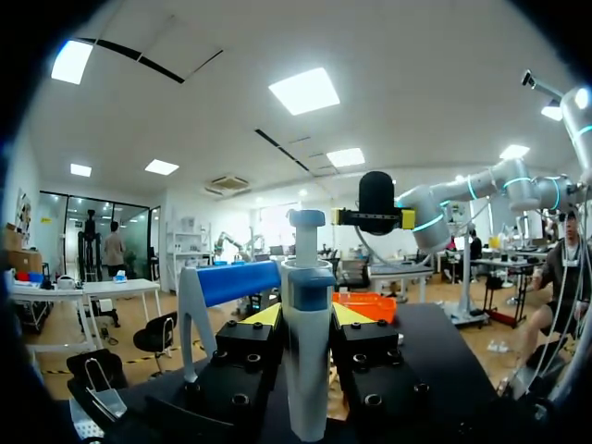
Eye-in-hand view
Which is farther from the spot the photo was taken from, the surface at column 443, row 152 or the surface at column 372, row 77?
The surface at column 443, row 152
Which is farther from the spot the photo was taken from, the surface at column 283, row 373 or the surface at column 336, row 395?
The surface at column 283, row 373
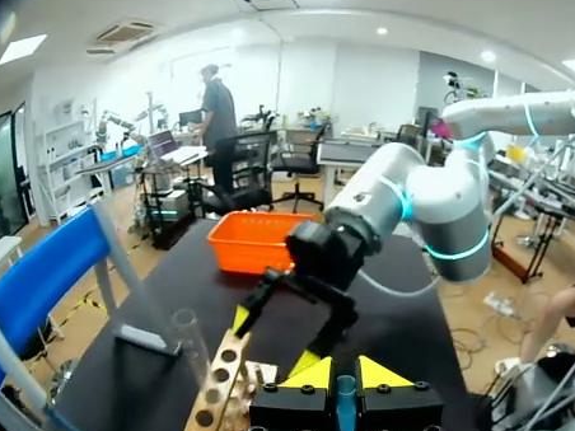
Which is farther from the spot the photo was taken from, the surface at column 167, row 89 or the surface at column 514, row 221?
The surface at column 167, row 89
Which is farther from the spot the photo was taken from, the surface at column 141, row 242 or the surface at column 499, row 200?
The surface at column 499, row 200
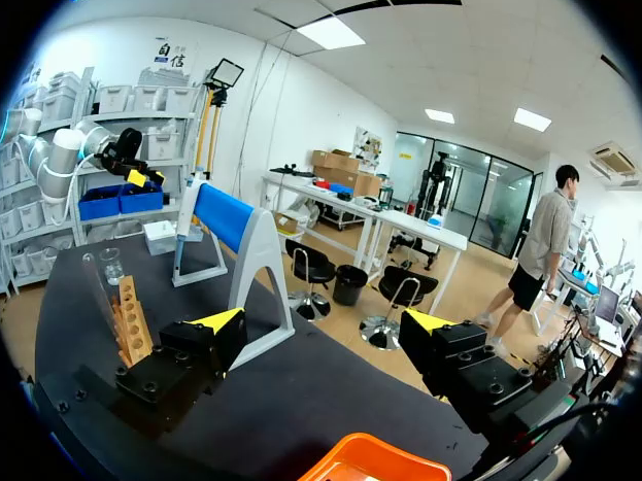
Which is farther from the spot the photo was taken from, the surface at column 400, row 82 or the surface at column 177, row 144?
The surface at column 400, row 82
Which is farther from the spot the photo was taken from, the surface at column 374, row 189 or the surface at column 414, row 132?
The surface at column 414, row 132
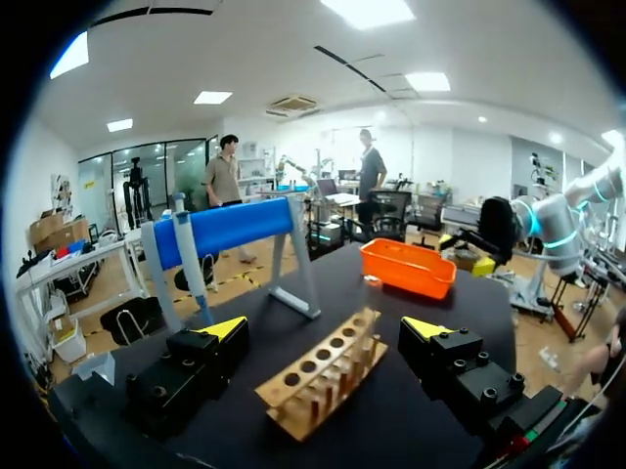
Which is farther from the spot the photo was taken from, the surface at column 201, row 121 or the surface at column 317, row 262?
The surface at column 201, row 121
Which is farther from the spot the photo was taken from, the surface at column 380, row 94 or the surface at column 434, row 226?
The surface at column 380, row 94
